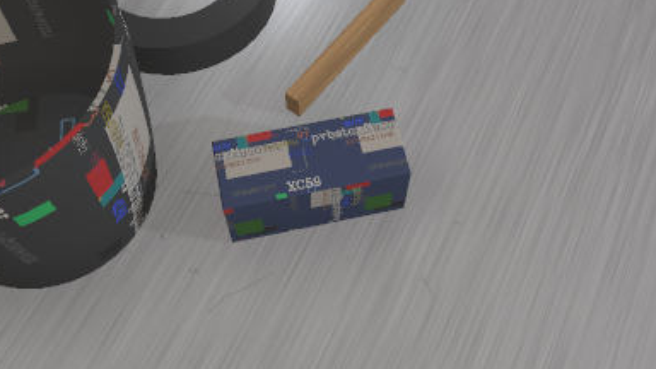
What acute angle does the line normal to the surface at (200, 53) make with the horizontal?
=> 0°
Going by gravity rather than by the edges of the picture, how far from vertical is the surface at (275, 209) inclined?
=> 0°
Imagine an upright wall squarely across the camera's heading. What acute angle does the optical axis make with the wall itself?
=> 25°
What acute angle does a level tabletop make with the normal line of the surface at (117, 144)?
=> 3°
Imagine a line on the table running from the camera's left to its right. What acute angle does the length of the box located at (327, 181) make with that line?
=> 12°
